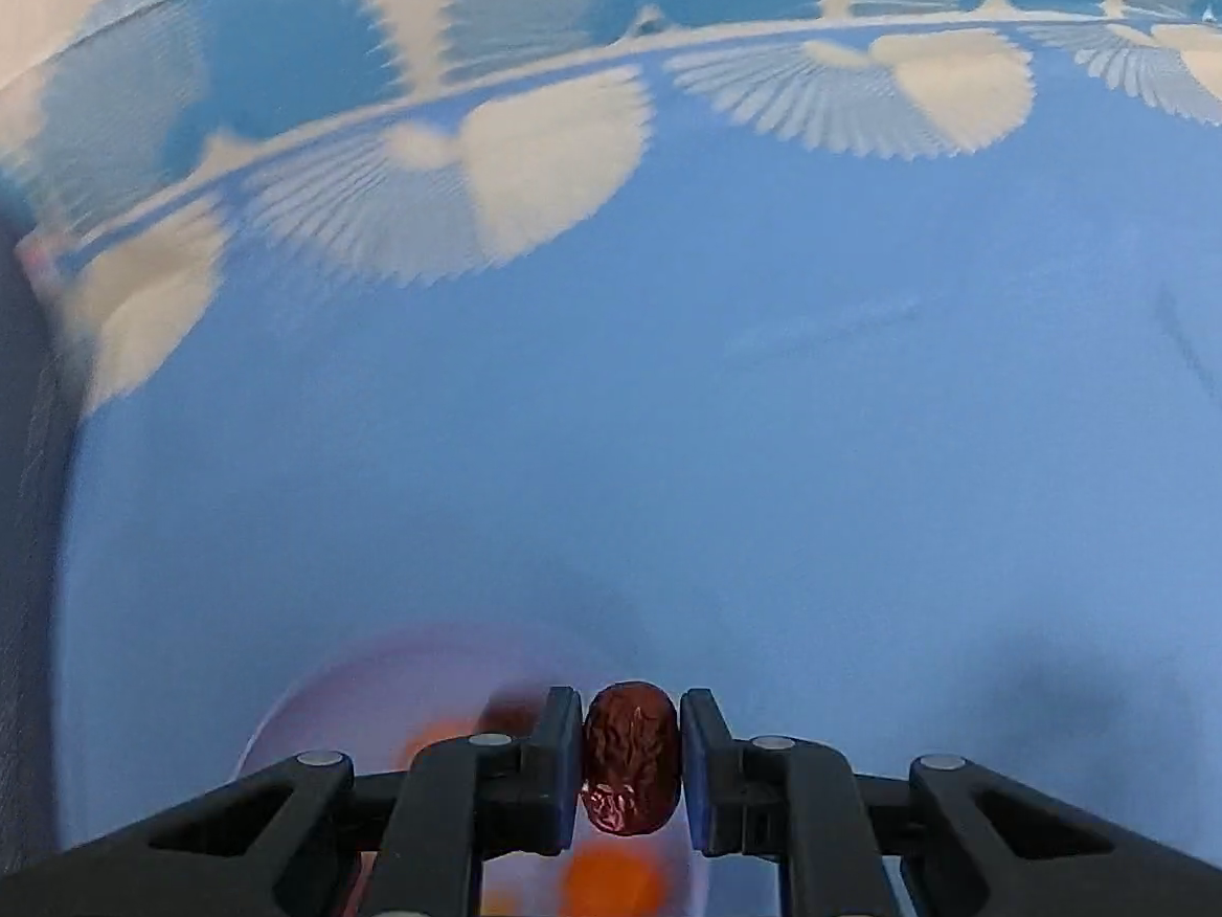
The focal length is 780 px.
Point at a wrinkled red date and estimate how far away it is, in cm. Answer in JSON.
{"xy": [631, 741], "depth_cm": 13.1}
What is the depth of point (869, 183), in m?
0.41
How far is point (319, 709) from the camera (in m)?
0.29
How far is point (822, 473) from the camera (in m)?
0.33
